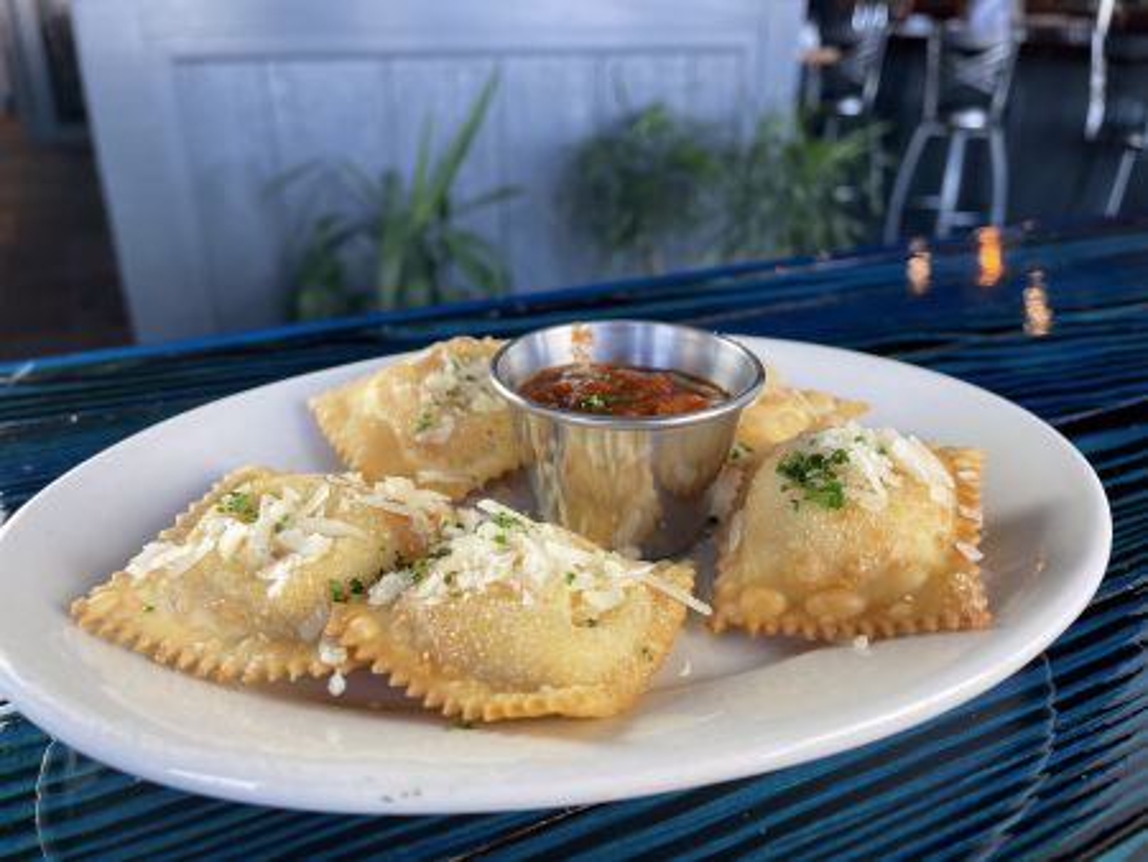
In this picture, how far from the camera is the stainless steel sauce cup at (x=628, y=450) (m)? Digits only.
0.320

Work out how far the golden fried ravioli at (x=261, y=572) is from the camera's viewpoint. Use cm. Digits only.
28.9

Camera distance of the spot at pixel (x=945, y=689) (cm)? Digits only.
25.1

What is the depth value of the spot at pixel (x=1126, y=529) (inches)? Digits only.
12.4

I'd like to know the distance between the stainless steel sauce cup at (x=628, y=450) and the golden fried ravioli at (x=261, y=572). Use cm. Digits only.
8.1

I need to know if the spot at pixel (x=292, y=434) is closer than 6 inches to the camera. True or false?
False.

